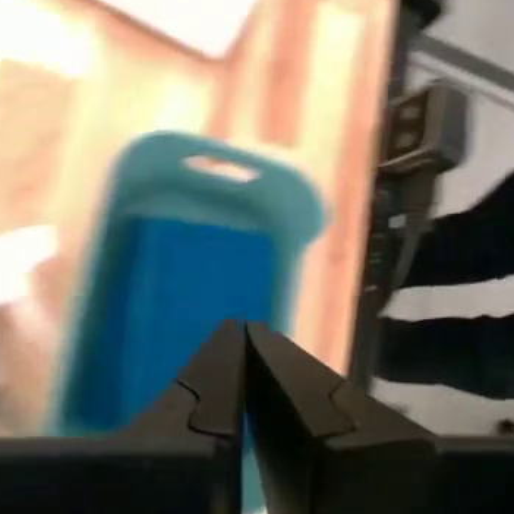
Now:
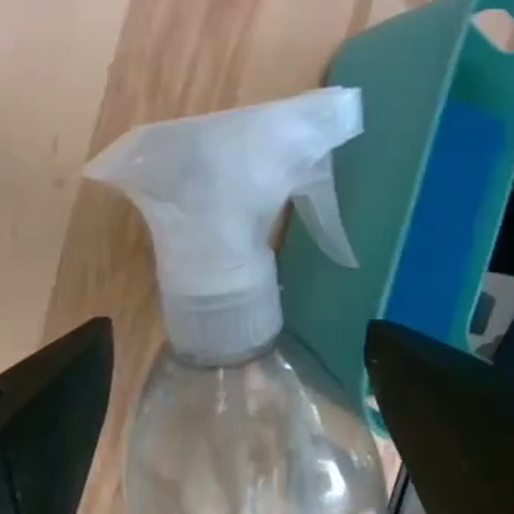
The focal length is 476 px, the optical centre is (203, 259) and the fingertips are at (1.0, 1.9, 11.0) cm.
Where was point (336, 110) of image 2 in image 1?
[21, 244]
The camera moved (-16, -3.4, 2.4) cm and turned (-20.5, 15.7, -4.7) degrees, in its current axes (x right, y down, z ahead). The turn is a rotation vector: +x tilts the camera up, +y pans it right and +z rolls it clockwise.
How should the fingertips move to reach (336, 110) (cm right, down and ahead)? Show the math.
In image 1: (21, 244)
Lens distortion: small
Corrected for the turn = (21, 244) rotated by (20.5, -15.7, 4.7) degrees = (-170, 17)
Disparity in x = -170 - 336 = -506 px
Pixels from centre = -170 - 203 = -373 px
Depth = (focal length * move right - pixels from centre * move ahead) / disparity = (476 * (-16) - (-373) * 2.4) / (-506) = (-7616 - (-895.2)) / (-506) = -6720.8 / (-506) = 13.3 cm
Right of the camera = (x - centre x) * depth / focal length = (336 - 203) * 13.3 / 476 = 3.7 cm
Down from the camera = (y - centre y) * depth / focal length = (110 - 259) * 13.3 / 476 = -4.2 cm
Offset = (right, down, depth) - fingertips = (3.7, -4.2, 13.3) - (1.0, 1.9, 11.0) = (2.7, -6.1, 2.3) cm
Would closing now pinch that exact spot? no
